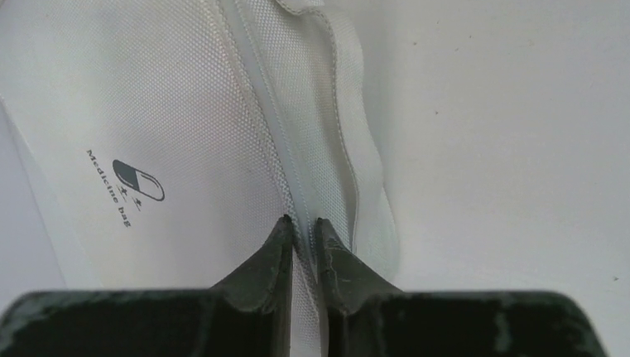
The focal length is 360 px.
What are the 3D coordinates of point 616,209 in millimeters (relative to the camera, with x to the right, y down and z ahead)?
(139, 15, 165)

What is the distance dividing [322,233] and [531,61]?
12.6cm

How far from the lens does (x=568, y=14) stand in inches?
5.98

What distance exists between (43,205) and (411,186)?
0.556m

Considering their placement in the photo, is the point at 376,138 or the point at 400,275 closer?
the point at 376,138

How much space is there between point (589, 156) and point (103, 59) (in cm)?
24.3

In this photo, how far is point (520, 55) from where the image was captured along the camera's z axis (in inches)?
6.50

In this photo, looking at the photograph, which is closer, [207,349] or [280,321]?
[207,349]

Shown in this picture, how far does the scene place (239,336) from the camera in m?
0.047

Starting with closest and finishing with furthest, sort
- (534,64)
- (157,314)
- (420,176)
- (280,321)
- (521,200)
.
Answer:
(157,314) < (280,321) < (534,64) < (521,200) < (420,176)

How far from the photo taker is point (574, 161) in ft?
0.548

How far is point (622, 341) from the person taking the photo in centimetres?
18.0

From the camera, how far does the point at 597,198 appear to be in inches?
6.56

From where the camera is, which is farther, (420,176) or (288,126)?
(420,176)

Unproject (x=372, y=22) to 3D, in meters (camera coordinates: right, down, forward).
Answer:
(0.031, -0.084, 0.194)

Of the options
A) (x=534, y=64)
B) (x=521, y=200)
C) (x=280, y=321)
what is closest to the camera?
(x=280, y=321)

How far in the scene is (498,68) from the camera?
17.1cm

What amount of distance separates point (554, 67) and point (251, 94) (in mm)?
134

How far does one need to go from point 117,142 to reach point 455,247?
209 mm

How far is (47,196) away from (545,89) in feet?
1.971

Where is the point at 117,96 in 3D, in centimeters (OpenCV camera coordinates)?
(-10.7, -4.4, 19.2)

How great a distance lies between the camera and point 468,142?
0.188 meters

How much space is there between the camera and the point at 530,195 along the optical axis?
0.181 meters
